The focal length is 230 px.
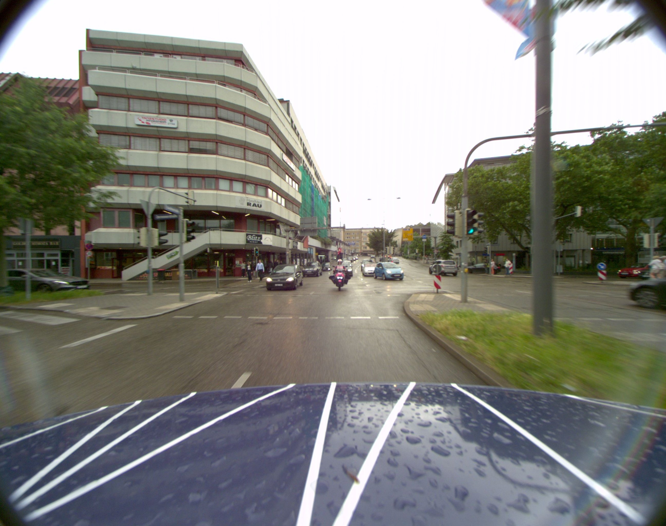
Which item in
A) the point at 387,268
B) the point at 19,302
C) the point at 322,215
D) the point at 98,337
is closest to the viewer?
the point at 98,337

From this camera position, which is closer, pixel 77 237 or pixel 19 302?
pixel 19 302

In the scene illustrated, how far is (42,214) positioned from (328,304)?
1363 centimetres

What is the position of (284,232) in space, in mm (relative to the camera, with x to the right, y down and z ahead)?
(-6336, -4302, 29932)

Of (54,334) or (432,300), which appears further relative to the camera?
(432,300)

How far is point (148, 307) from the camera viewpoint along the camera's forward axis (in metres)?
8.67

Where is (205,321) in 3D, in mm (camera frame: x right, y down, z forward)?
(-3690, 1594, 6719)

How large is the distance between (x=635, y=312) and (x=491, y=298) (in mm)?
3711

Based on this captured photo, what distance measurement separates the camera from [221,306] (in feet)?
28.6

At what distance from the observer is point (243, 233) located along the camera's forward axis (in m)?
23.7

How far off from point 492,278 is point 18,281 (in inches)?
1250

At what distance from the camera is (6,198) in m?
7.77

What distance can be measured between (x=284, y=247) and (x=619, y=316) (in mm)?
26519

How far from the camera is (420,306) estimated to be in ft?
26.7

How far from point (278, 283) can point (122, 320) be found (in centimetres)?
644

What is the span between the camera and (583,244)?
42182mm

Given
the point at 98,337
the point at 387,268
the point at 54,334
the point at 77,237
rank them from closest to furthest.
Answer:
the point at 98,337
the point at 54,334
the point at 387,268
the point at 77,237

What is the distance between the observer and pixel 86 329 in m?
6.06

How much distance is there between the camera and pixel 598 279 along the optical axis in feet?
48.9

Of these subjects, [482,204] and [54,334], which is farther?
[482,204]

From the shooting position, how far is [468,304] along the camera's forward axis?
8.28m

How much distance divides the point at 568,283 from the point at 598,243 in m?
55.9

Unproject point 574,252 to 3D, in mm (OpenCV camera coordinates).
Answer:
(46033, -2430, 44905)
